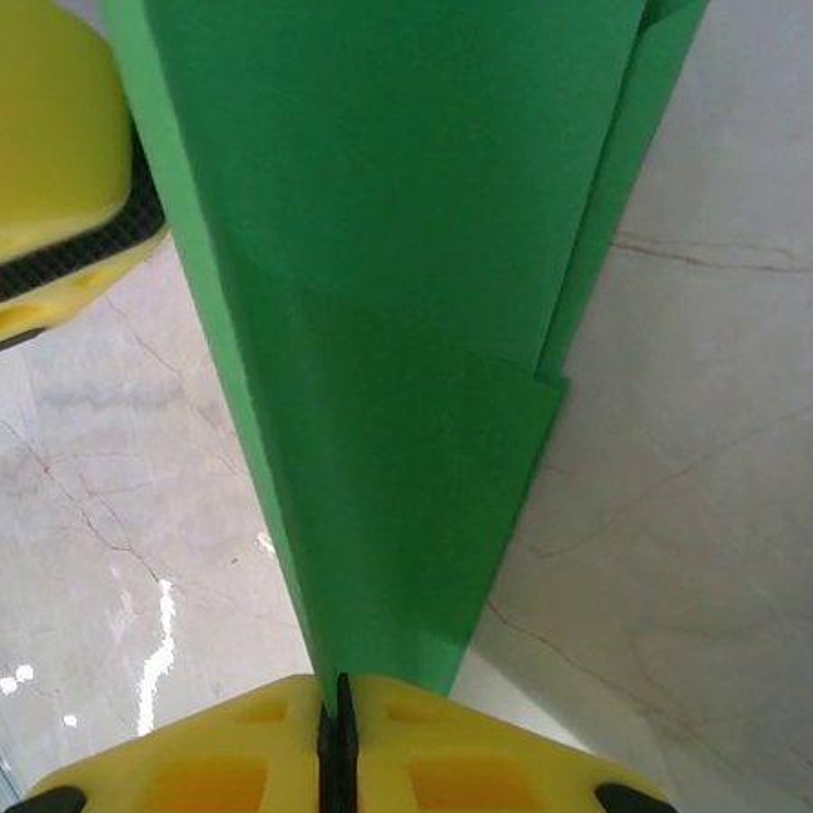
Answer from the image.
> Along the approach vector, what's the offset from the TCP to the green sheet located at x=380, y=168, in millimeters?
Approximately 6 mm.
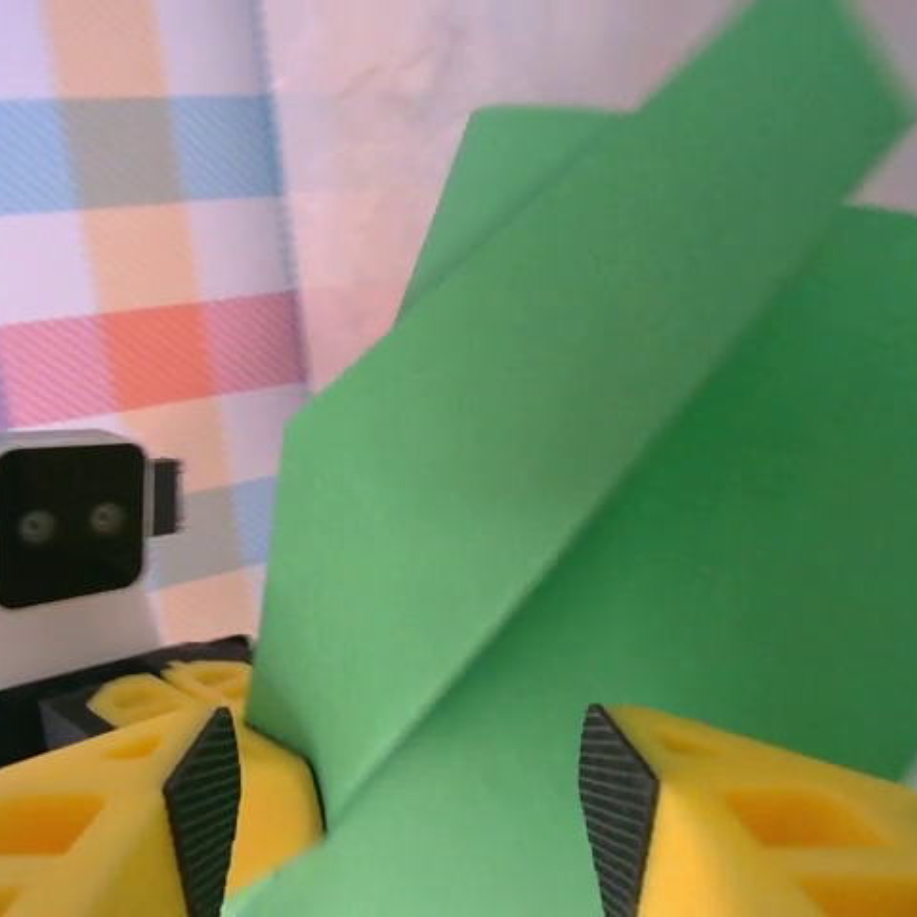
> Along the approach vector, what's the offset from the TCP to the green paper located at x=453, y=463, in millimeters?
Approximately 32 mm.
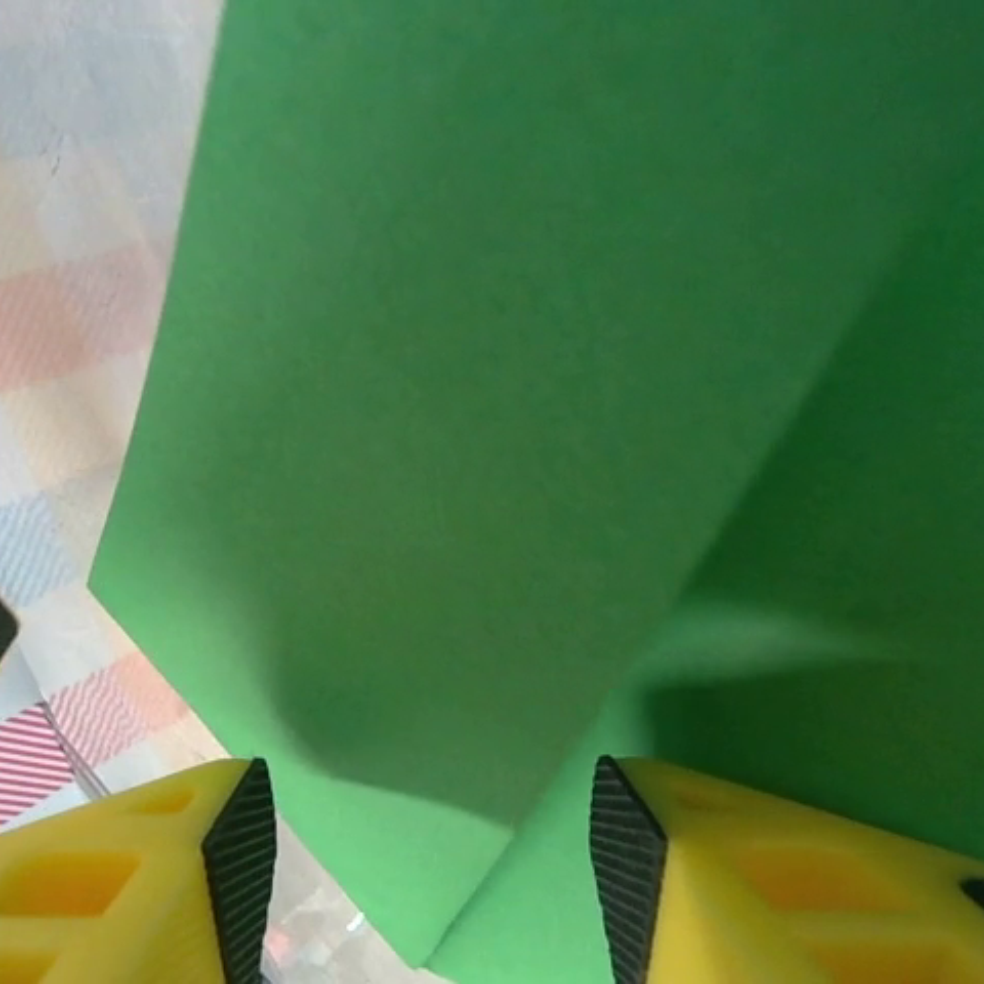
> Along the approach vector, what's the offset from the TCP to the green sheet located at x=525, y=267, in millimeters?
Approximately 8 mm.
